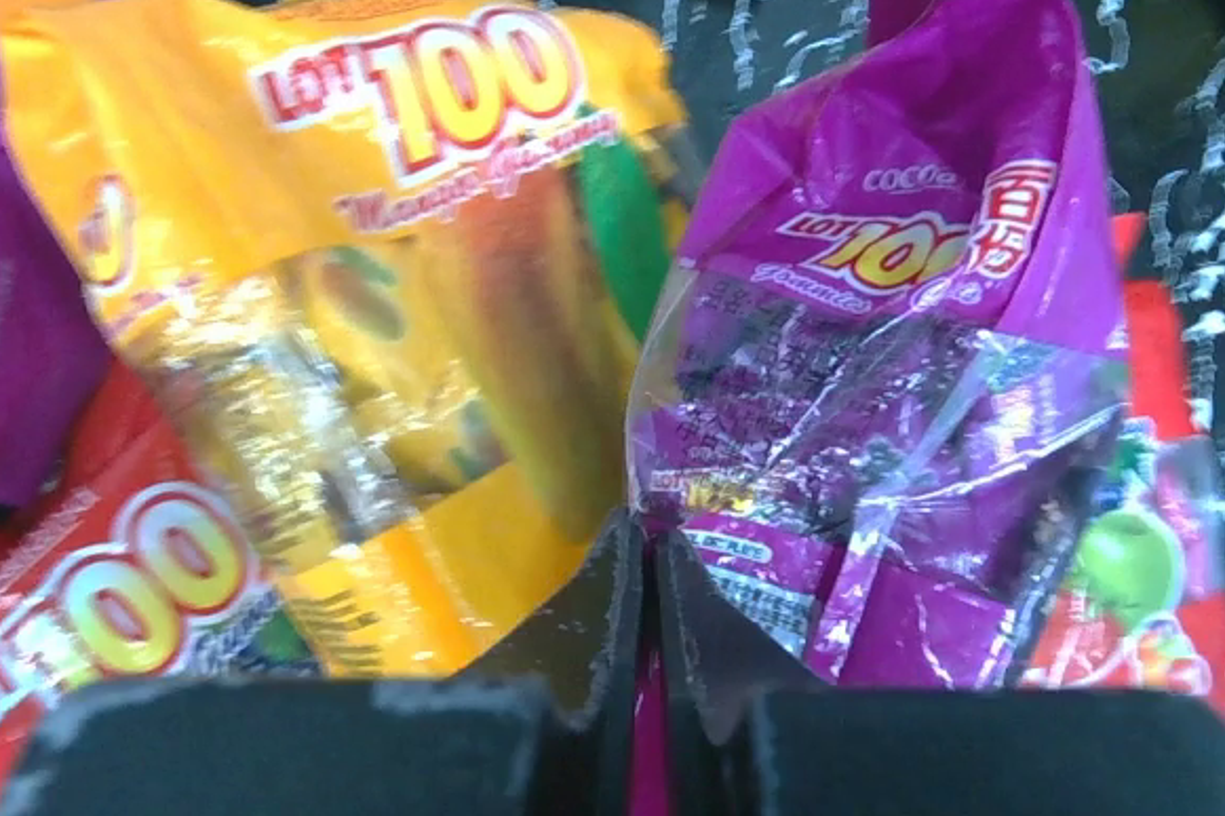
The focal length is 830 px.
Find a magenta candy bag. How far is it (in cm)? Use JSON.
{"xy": [878, 405], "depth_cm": 12.2}
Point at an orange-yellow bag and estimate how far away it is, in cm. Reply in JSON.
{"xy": [367, 222], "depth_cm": 16.1}
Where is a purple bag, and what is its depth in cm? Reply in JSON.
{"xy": [41, 346], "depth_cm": 18.2}
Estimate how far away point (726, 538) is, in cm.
12.5
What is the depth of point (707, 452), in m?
0.131
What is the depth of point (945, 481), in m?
0.123
